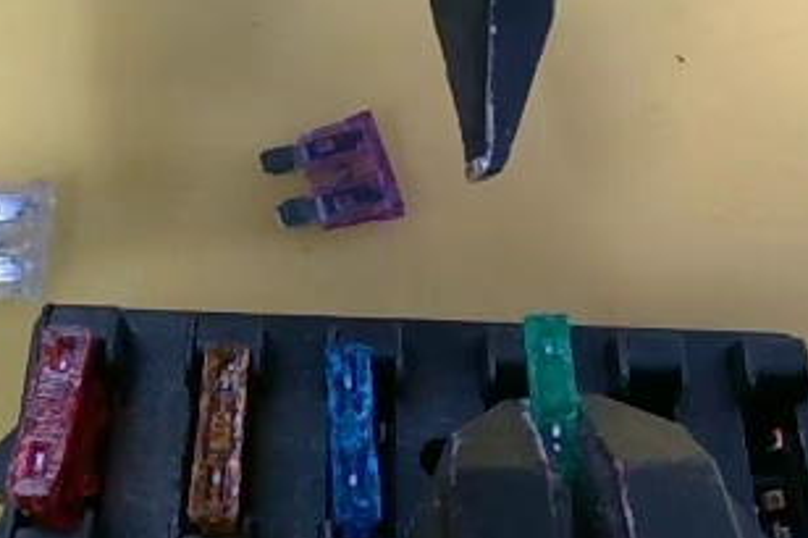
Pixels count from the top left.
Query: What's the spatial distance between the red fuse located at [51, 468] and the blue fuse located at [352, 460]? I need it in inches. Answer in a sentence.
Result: The estimated distance from the blue fuse located at [352, 460] to the red fuse located at [51, 468] is 1.2 inches.
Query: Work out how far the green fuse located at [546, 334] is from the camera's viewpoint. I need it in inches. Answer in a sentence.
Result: The range from the camera to the green fuse located at [546, 334] is 4.4 inches.
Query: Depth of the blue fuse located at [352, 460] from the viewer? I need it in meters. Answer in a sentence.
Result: The depth of the blue fuse located at [352, 460] is 0.113 meters.
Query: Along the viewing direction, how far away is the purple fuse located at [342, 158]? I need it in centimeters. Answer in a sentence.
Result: The camera is separated from the purple fuse located at [342, 158] by 15.7 centimeters.
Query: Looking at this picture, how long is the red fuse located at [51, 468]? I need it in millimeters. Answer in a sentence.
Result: The estimate for the length of the red fuse located at [51, 468] is 21 millimeters.
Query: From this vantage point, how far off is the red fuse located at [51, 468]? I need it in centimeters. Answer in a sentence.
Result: From the viewpoint of this photo, the red fuse located at [51, 468] is 10.2 centimeters away.
